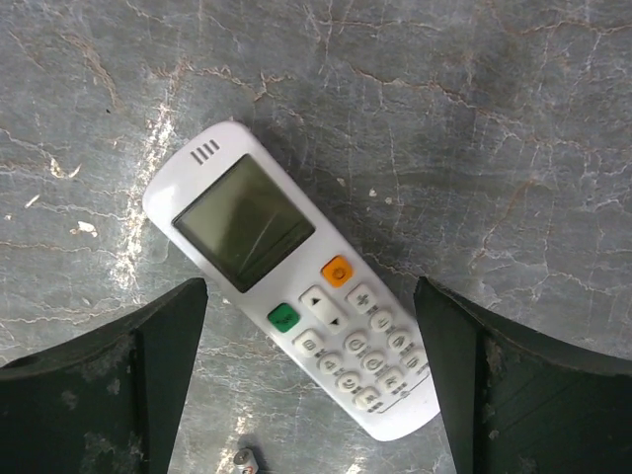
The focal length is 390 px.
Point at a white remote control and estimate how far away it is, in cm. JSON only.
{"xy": [222, 199], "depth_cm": 13.3}
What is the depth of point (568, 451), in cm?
6.5
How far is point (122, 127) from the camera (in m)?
0.15
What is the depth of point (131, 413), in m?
0.09
